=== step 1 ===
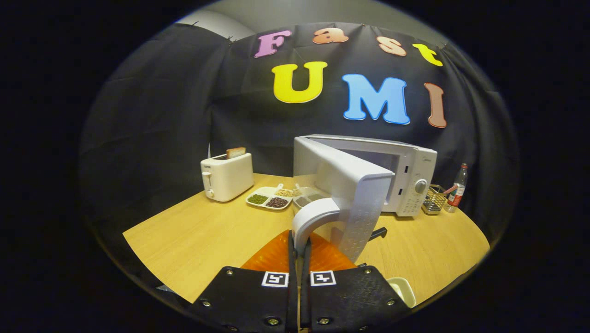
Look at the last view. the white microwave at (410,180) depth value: 32 centimetres
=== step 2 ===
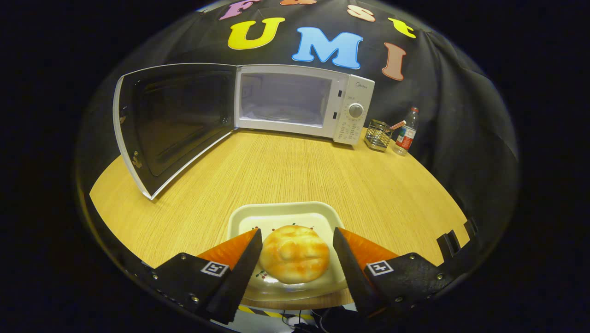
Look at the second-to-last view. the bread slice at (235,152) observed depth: 51 centimetres
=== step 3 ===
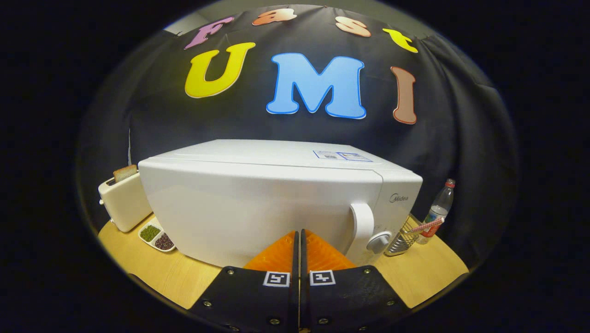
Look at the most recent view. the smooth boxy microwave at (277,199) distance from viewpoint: 13 centimetres
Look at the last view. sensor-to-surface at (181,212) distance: 14 centimetres
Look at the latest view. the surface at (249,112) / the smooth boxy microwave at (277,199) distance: 45 centimetres
